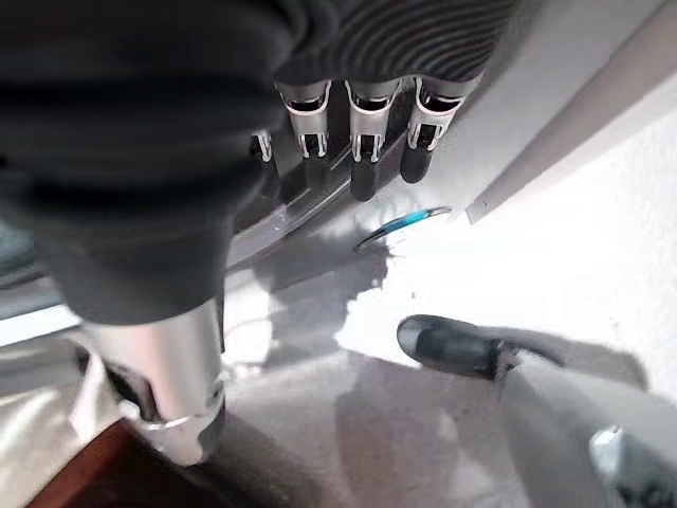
Q1. I'd like to know which is nearer the camera: point [211, 36] or point [465, 291]. Answer in JSON.
A1. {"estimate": "point [211, 36]"}

Q2. What distance separates point [105, 438] from the camera? (in millimeters) Answer in JSON.
A2. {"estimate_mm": 529}

Q3. Give me the depth of point [568, 324]. (in millimeters) Answer in JSON.
A3. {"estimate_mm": 472}

Q4. Is the gap between the camera and point [92, 16] smaller than 20 millimeters? Answer in JSON.
A4. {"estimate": false}

